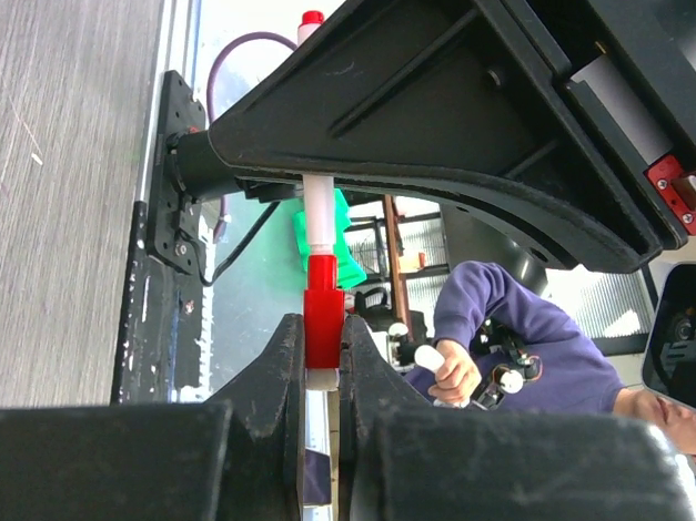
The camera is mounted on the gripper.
1. For this image, determine the depth of the spot at (430, 151). Use centimeters.
~13.1 cm
2. Quick one: depth of the spot at (201, 146) in centimeters?
~43.2 cm
3. For this image, determine the depth of the spot at (510, 142). Use centimeters.
~12.8 cm
4. So is the spot at (345, 361) further from the camera than 5 cm, would you say? Reply YES or NO.
YES
5. Which is the more distant of the spot at (80, 367) and the spot at (371, 252)?
the spot at (371, 252)
6. how far between the spot at (201, 146) and the spot at (345, 361)
Use centimeters.
~37.7 cm
7. Next, the distance between the spot at (80, 367) and the spot at (430, 151). Use centimeters.
~27.7 cm
